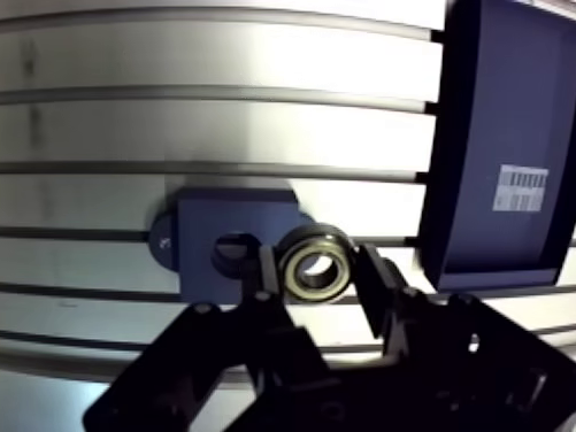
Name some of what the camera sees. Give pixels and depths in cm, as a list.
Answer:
- bearing (316, 238): 17.5 cm

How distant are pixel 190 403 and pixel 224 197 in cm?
17.4

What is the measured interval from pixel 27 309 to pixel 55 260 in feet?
0.19

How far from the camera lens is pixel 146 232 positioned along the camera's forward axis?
0.30m

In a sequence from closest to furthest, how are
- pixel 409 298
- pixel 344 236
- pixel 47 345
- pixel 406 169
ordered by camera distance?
pixel 409 298
pixel 344 236
pixel 406 169
pixel 47 345

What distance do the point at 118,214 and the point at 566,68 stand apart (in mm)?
351

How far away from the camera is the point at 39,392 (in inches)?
12.71

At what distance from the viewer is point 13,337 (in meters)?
0.32

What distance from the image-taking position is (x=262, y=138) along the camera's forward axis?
278mm

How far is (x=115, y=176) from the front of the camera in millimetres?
275

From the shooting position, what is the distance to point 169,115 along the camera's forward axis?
26.5 cm

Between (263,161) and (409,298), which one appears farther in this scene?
(263,161)

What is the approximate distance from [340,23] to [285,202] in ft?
0.40

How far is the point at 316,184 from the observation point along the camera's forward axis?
296 mm

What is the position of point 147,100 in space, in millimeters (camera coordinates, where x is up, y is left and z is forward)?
(73, 86, 259)

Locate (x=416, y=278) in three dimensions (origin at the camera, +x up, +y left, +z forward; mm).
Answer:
(-49, -102, 335)

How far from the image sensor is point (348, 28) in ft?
0.87

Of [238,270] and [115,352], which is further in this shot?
[115,352]
